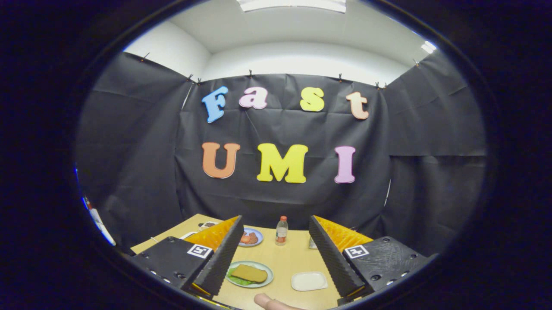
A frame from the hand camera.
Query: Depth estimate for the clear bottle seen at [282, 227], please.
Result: Close to 24.4 inches.
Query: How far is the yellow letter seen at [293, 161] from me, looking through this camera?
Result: About 38.4 inches.
